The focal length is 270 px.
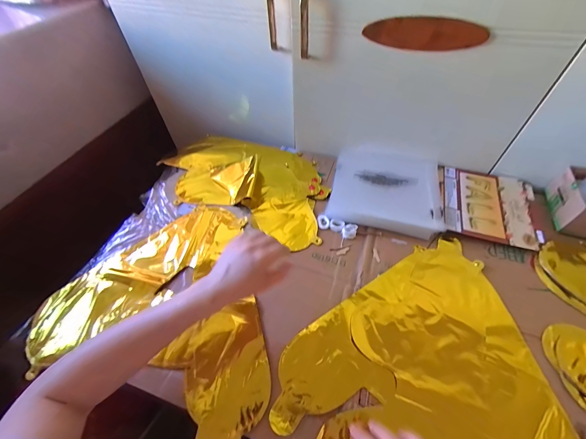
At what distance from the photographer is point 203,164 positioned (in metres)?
0.647

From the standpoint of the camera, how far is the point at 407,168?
24.61 inches

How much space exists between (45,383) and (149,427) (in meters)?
0.605

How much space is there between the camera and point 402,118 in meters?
0.629

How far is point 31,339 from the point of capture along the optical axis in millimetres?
436

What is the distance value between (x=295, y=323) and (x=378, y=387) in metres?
0.145

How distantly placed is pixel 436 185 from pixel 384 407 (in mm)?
448

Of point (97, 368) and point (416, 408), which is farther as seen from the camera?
point (416, 408)

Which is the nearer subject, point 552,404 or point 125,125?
point 552,404

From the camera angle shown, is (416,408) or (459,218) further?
(459,218)

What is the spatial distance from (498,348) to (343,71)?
0.569m

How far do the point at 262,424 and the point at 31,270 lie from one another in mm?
820

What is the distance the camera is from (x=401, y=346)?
405 millimetres

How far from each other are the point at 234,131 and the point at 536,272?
1116 mm

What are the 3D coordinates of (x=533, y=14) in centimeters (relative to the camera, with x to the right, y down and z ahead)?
(47.4, -40.4, 52.9)

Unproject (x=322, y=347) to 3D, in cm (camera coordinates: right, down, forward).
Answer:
(4.5, 19.3, 40.5)

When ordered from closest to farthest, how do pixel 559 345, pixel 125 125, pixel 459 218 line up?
pixel 559 345, pixel 459 218, pixel 125 125

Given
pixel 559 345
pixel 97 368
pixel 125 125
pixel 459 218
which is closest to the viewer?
pixel 97 368

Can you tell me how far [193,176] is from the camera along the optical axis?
630 millimetres

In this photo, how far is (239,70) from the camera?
1.143m

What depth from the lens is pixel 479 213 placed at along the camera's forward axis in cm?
53.6

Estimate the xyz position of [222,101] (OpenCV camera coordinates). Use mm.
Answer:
(-307, -514, 1165)

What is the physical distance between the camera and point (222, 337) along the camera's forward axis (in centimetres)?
42.3
